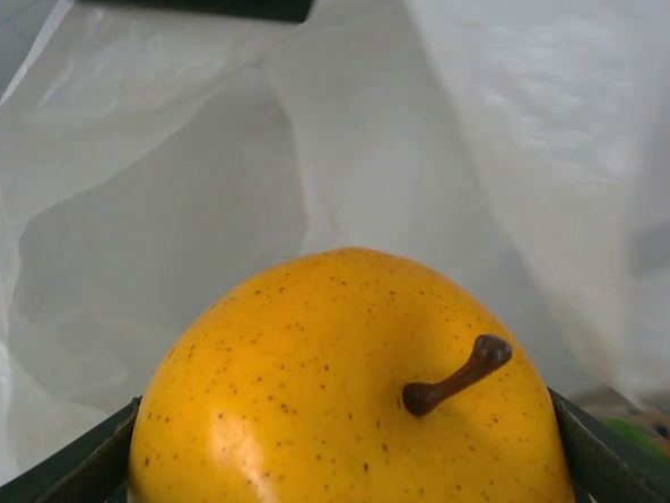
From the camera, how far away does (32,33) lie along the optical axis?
50.6 cm

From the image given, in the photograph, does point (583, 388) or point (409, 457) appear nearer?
point (409, 457)

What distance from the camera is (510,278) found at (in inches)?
9.49

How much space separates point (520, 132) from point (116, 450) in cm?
28.5

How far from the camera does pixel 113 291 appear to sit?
1.001 ft

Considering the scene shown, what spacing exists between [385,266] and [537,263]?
0.19 m

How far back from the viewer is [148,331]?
11.10 inches

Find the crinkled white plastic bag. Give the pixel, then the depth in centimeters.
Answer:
(483, 148), 28.6 centimeters

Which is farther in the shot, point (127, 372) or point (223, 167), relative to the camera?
point (223, 167)

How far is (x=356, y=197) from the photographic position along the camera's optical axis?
0.959 ft

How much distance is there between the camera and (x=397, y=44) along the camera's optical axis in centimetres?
34.0

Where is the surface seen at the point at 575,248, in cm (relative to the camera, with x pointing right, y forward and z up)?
(13.2, 24.0, 0.2)

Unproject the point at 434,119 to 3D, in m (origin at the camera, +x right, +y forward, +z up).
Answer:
(0.070, 0.308, 0.092)

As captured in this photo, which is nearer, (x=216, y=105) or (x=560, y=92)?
(x=560, y=92)

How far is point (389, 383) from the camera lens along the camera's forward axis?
0.230 ft

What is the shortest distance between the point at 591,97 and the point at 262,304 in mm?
278

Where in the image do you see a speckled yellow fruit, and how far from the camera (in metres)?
(347, 386), 0.067 metres

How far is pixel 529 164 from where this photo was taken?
272 mm

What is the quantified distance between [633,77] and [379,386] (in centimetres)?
28.5
